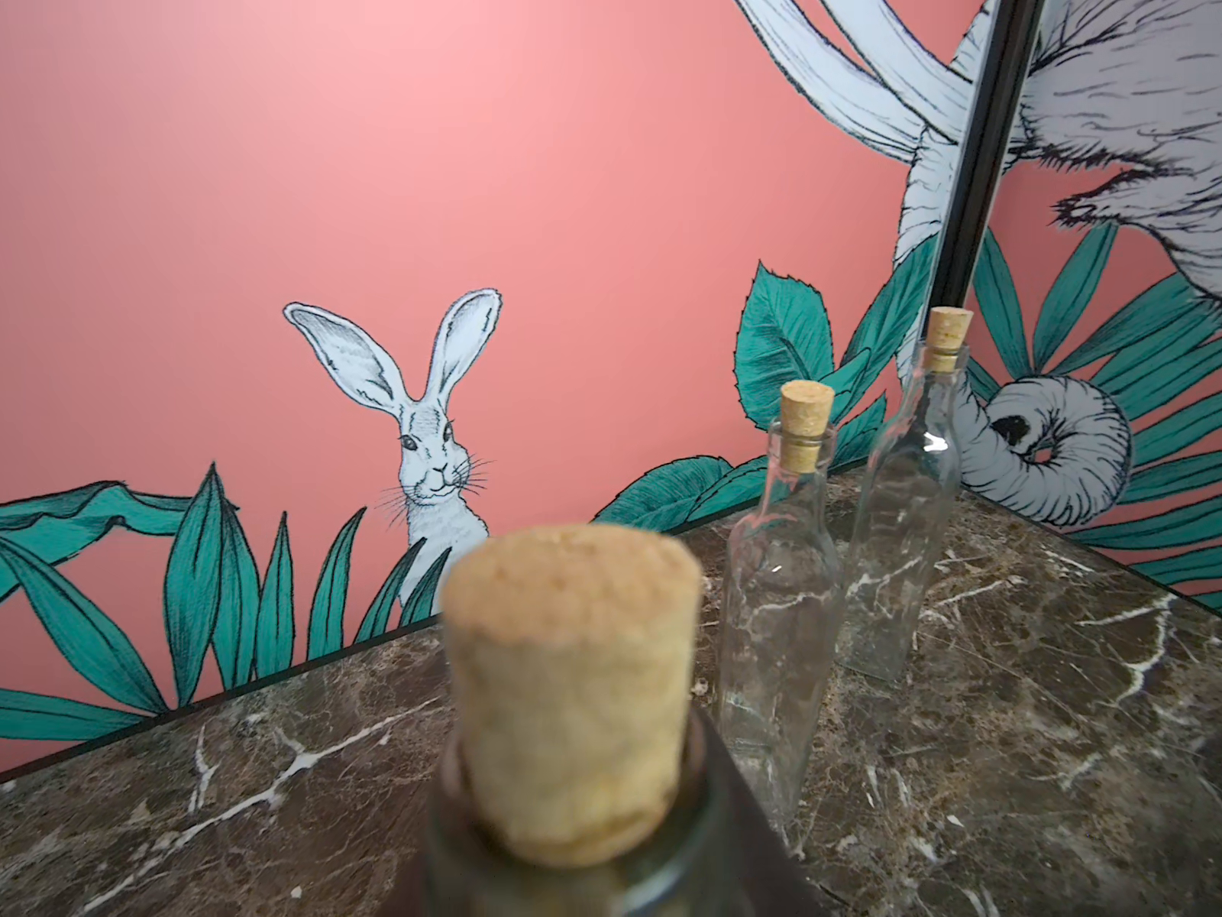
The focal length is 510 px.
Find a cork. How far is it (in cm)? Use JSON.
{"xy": [805, 396], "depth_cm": 22.6}
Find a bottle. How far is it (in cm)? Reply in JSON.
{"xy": [912, 475], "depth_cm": 34.4}
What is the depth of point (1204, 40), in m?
0.45
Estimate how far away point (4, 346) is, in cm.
32.4
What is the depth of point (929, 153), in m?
0.60
